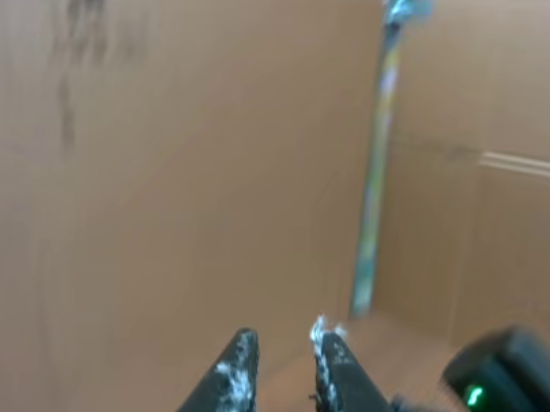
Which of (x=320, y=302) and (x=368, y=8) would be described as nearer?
(x=368, y=8)

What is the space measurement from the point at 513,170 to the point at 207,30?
2.005ft

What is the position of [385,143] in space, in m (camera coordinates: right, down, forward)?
(0.255, -0.144, 1.005)

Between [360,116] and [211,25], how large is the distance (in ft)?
1.387

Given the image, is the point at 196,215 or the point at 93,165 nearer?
the point at 93,165

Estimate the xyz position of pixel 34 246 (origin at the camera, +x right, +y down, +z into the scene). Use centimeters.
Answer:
(-27.9, 4.7, 52.6)

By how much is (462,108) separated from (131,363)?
29.69 inches

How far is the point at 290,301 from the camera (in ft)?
2.957

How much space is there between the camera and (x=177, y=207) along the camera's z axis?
0.658 m

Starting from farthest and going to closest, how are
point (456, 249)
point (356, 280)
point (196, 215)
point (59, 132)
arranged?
point (356, 280) > point (456, 249) > point (196, 215) > point (59, 132)

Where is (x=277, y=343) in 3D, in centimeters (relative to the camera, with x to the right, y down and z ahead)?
(0.5, 27.6, 89.8)

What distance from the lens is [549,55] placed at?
74.6 centimetres

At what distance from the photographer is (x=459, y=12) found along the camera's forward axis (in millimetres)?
839

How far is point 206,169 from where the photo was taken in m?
0.680

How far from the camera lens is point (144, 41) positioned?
1.850ft

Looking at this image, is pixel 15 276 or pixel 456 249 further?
pixel 456 249

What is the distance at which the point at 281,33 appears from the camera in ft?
2.386

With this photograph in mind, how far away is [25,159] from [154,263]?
0.226 m

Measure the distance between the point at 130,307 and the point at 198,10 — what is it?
1.399 feet

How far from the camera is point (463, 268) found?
3.033ft

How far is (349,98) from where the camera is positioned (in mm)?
901

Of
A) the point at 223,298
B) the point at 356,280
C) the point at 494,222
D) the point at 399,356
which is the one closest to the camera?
the point at 223,298

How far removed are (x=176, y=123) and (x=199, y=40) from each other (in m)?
0.121
